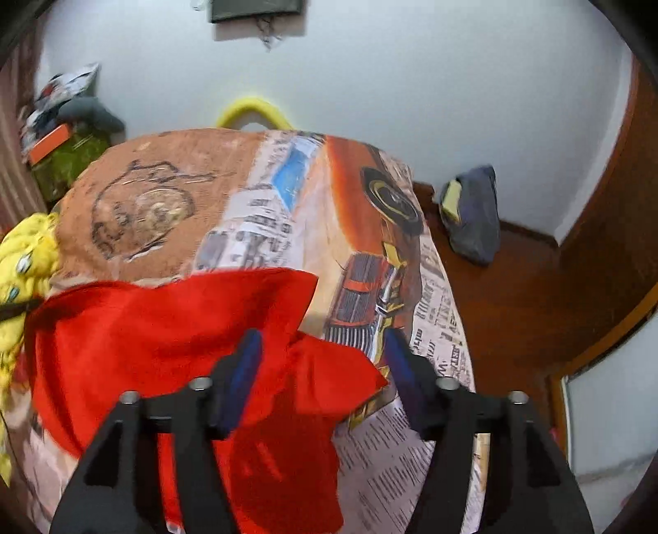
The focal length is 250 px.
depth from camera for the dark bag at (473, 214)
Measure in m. around 1.050 meters
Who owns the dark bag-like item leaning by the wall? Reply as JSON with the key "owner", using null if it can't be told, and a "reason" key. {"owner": null, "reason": "The photo can't show who owns it."}
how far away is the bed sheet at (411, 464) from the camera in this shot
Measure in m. around 0.182 meters
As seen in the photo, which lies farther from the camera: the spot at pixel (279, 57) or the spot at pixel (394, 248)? the spot at pixel (279, 57)
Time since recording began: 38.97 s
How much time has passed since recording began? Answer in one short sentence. 38.97 s have passed since recording began.
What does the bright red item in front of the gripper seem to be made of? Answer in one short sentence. It seems to be made of soft fabric.
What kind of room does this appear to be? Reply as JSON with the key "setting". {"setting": "bedroom"}
